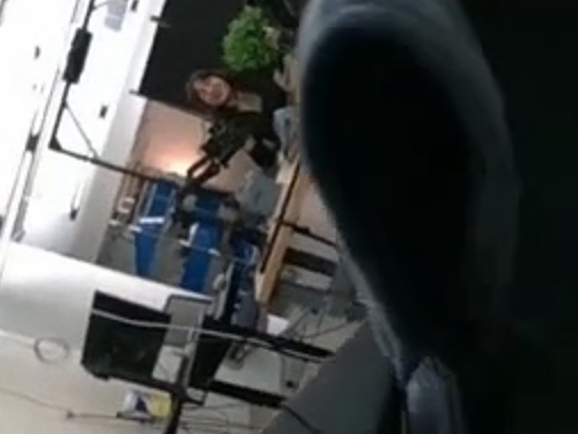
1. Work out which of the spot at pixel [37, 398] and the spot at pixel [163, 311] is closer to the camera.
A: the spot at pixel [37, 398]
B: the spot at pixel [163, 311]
B: the spot at pixel [163, 311]
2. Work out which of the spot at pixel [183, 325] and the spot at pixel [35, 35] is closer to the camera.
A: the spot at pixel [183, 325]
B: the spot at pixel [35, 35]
A: the spot at pixel [183, 325]
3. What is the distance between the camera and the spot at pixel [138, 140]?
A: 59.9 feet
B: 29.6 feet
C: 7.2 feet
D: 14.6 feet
D: 14.6 feet
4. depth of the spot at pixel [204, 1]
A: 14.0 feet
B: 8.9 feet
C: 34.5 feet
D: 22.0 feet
A: 14.0 feet
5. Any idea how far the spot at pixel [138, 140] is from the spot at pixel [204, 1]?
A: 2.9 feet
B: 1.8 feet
A: 2.9 feet
